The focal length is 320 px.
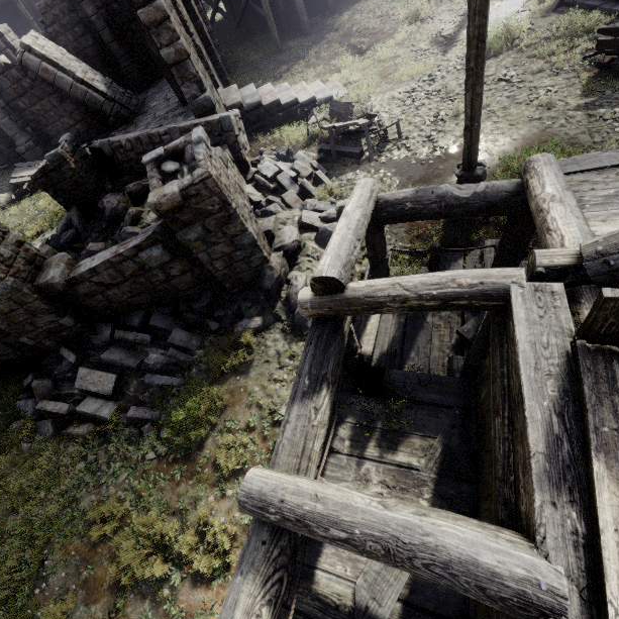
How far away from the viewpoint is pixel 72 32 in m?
17.6

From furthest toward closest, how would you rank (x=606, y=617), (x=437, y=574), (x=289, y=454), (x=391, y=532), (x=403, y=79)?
(x=403, y=79) > (x=289, y=454) > (x=391, y=532) > (x=437, y=574) > (x=606, y=617)

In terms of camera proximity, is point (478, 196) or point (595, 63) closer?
point (478, 196)

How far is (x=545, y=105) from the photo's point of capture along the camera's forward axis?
9244 millimetres

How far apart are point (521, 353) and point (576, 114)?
993 cm

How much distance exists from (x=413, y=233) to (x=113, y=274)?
23.4 ft

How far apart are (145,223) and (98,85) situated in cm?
1198

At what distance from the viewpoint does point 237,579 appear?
3027 mm

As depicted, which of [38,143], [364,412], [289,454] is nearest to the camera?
[289,454]

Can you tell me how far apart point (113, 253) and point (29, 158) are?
15593 millimetres

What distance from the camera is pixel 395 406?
5.58 metres

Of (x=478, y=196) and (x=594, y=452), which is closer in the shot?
(x=594, y=452)

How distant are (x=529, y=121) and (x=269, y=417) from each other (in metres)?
10.5

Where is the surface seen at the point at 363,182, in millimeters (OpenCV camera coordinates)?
(838, -1994, 5051)

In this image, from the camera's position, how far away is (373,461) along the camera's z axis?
17.1 ft

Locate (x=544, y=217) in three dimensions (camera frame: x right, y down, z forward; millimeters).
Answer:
(2484, -971, 3416)

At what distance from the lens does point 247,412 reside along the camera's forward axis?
6511 millimetres

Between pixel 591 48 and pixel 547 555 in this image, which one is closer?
pixel 547 555

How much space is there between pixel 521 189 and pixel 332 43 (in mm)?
20252

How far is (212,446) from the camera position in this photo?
6.22m

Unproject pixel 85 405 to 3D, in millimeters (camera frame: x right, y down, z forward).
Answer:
(-4854, 2076, 6990)

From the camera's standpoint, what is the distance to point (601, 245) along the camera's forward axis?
252 centimetres

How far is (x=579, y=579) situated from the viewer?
176 centimetres
